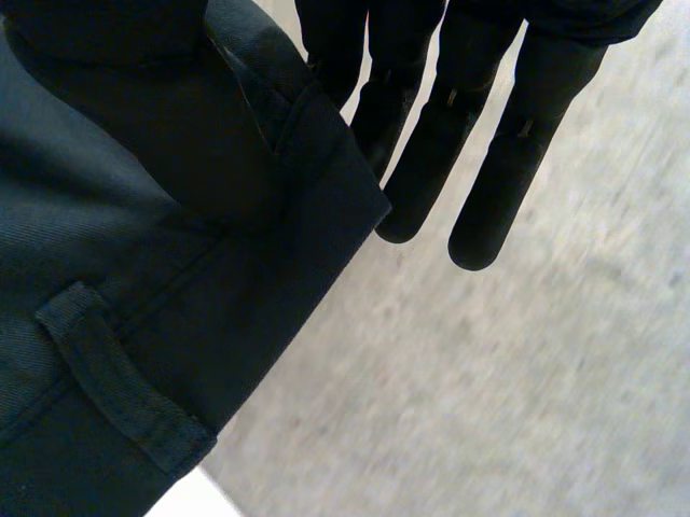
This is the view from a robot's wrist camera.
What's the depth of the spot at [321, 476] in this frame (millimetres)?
roughly 578 millimetres

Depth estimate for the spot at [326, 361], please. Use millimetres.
roughly 614 millimetres

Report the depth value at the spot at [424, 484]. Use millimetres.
roughly 541 millimetres

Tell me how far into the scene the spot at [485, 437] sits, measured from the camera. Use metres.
roughly 0.534 metres

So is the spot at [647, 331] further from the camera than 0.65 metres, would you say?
no

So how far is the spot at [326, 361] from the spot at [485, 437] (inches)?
roughly 9.2 inches

